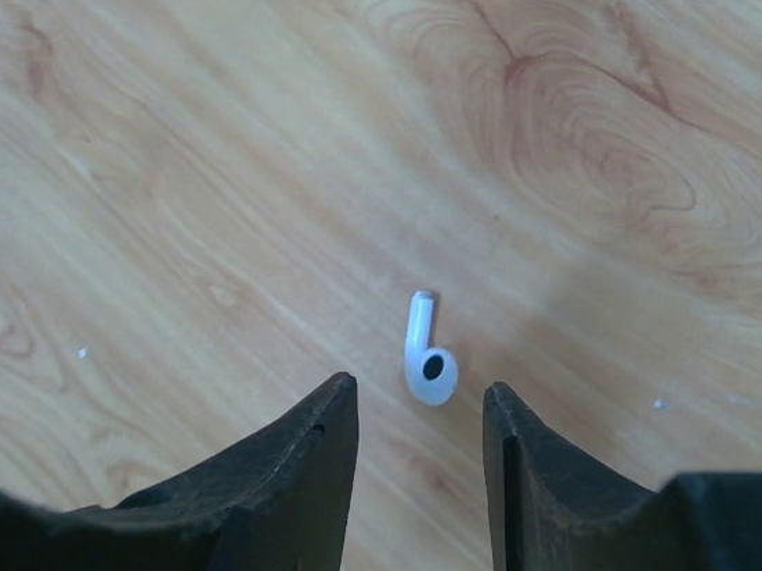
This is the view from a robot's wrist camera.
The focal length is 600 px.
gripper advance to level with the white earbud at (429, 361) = 1.8cm
